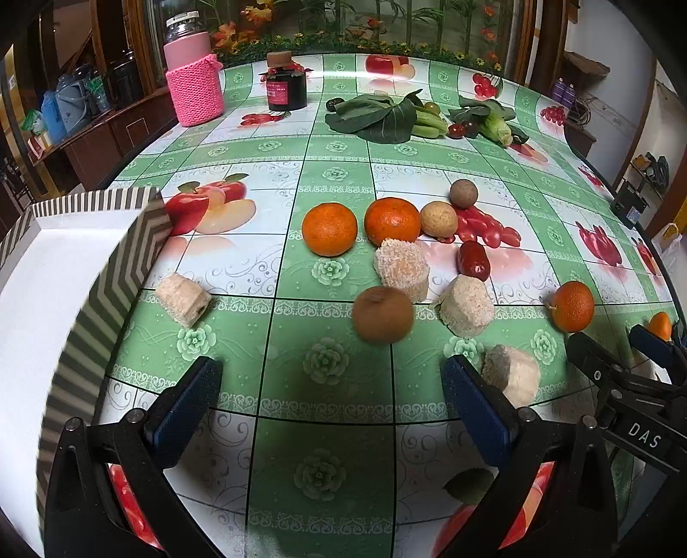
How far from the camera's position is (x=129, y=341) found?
0.374ft

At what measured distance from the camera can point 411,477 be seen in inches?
3.18

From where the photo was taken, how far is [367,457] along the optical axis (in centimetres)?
8.7

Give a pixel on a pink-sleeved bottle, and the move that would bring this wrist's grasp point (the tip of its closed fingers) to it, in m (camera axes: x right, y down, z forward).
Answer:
[193,82], offset (-0.186, -0.305, 0.116)

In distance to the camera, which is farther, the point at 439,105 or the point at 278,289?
the point at 439,105

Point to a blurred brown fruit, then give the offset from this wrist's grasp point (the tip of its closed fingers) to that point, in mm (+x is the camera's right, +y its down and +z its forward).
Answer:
(382, 314), offset (21, -21, -27)

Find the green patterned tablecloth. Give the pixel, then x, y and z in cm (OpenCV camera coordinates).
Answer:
(326,301), at (-0.2, 1.0, 13.3)

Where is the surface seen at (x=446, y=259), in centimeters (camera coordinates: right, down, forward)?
(6.9, -1.3, 14.8)

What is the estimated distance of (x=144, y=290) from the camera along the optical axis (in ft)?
0.442

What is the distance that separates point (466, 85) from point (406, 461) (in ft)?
1.841

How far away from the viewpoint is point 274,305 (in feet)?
0.431

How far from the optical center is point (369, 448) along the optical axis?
9.0 centimetres

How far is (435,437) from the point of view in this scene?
0.299 ft

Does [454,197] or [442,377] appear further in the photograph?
[454,197]

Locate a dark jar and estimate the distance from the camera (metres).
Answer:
[286,84], 0.275 metres

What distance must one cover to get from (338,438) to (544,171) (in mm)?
381

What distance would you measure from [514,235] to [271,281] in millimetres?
176

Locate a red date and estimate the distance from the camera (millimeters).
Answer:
(473, 260), 130 millimeters

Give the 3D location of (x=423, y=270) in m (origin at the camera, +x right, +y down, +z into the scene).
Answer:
(0.043, -0.005, 0.119)

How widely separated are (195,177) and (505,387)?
0.879 ft

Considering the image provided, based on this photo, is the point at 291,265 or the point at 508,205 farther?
the point at 508,205

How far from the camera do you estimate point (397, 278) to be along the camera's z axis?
12.3cm
